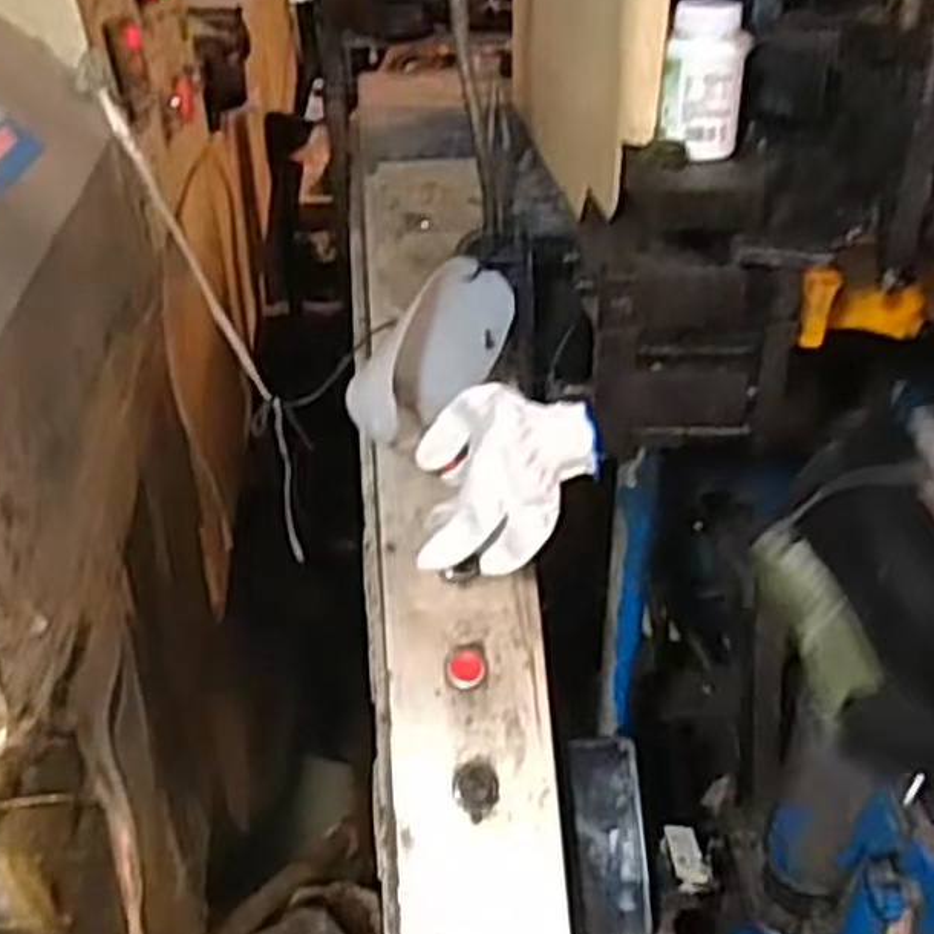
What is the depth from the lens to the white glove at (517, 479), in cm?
74.9
